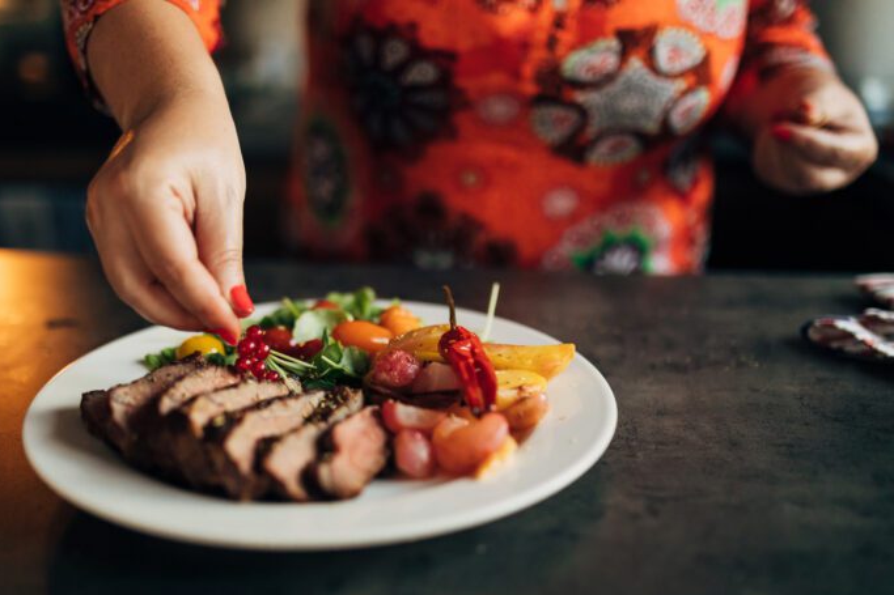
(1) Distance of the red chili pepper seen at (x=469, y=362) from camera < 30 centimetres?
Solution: nope
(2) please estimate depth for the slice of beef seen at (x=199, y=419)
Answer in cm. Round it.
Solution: 59
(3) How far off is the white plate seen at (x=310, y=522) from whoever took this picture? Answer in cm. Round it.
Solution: 54
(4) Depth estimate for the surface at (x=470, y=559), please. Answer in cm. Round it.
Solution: 57
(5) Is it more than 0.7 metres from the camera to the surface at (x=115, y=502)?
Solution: nope
